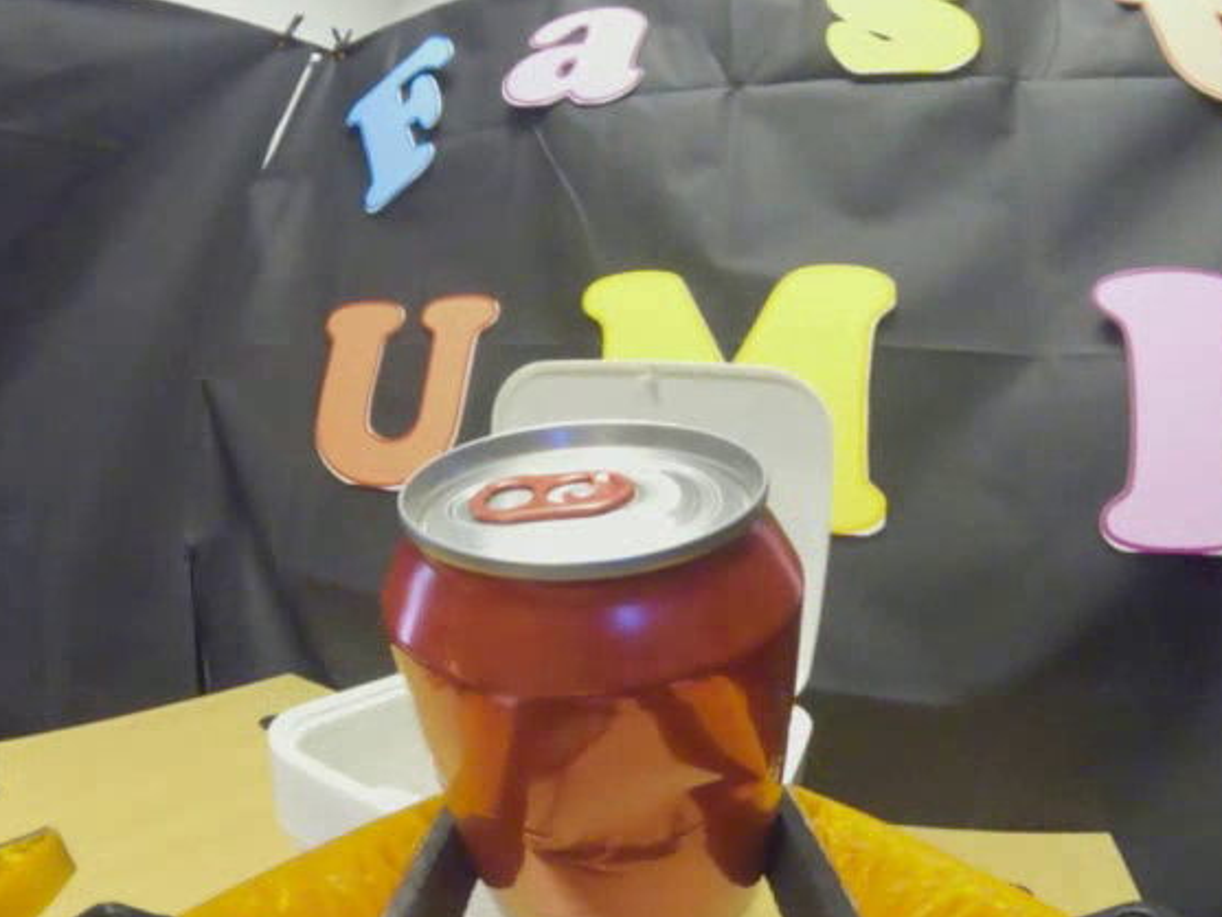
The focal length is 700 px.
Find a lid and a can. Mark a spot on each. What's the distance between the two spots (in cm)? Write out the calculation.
Lid: at (597, 496), depth ≈ 9.6 cm
Can: at (589, 602), depth ≈ 8.3 cm
Offset in the image plane ≈ 1.4 cm
Depth offset = 9.6 - 8.3 = 1.3 cm
Straight-line distance = √(offset in the image plane² + depth offset²) = √(1.4² + 1.3²) = 1.9 cm
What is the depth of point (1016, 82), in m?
0.563
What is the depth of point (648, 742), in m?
0.088
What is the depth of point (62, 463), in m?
0.843
